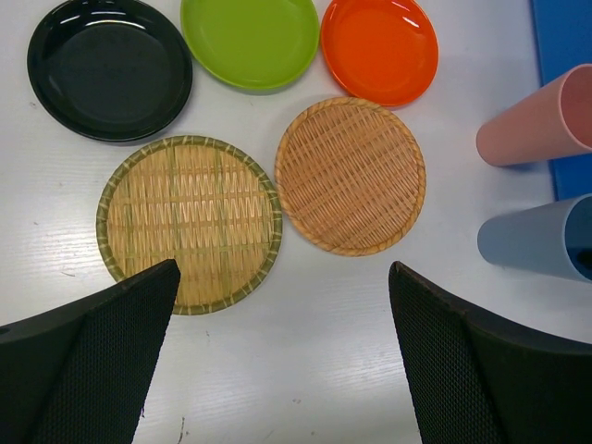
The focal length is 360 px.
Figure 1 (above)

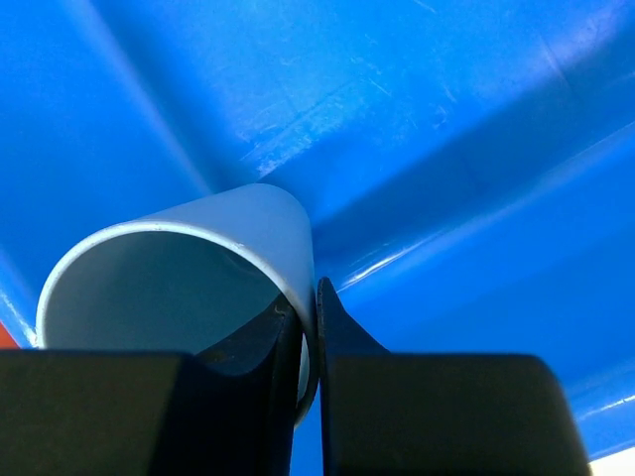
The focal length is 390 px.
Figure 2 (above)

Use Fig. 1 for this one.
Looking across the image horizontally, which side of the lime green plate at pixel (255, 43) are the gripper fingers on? right
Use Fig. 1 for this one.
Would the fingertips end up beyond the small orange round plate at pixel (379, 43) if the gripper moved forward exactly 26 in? yes
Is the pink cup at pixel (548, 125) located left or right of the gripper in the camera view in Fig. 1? right
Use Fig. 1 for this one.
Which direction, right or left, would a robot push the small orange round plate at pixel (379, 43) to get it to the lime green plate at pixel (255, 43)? left
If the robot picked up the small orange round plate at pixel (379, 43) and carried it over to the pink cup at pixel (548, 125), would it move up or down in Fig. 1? down
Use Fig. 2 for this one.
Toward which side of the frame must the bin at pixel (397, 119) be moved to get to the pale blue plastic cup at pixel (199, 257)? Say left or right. left
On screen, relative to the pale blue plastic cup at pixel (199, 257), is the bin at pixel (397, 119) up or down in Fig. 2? up
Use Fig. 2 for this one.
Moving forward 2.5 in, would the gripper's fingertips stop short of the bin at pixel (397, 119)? yes
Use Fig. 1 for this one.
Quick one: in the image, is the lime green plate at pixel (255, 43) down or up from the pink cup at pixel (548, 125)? up
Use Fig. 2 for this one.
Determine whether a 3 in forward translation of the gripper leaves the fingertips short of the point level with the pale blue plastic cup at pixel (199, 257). no
